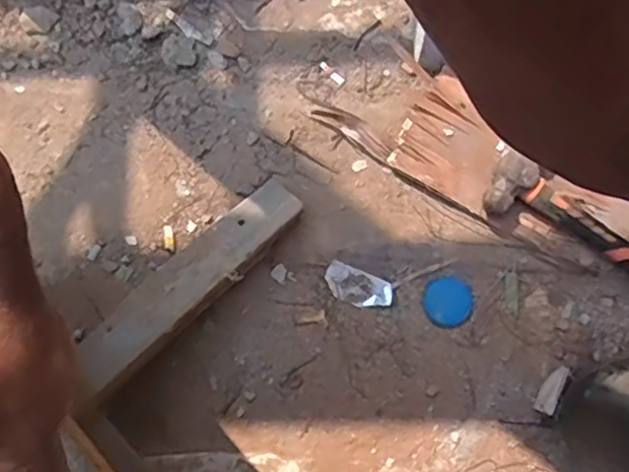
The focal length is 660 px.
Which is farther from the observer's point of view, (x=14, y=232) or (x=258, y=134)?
(x=258, y=134)

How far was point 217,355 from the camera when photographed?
71.5 cm

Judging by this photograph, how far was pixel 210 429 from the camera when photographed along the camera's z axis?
68.6 cm

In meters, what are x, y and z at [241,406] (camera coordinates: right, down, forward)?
(-0.077, 0.181, 0.700)

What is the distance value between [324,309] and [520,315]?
0.220 metres

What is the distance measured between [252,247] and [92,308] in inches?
7.74

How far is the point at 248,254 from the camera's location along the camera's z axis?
697mm

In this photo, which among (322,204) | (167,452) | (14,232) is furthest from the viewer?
(322,204)

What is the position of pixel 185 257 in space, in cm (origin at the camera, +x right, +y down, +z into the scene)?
(-13.3, 2.2, 68.6)

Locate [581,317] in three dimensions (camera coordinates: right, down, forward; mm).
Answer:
(301, 92, 735)

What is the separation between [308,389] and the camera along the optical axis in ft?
2.332

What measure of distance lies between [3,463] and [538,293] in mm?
634

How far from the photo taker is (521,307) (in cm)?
73.9

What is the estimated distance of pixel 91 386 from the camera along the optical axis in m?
0.612

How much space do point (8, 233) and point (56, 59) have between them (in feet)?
2.340

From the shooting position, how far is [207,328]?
721 mm

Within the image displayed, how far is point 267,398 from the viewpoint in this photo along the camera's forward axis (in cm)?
70.6

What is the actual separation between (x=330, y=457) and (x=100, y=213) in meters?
0.371

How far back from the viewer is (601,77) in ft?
0.717

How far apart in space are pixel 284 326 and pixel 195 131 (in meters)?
0.253

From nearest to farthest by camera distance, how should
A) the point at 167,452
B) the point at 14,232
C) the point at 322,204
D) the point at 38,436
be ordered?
1. the point at 14,232
2. the point at 38,436
3. the point at 167,452
4. the point at 322,204

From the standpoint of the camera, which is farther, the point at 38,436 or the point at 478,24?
the point at 38,436
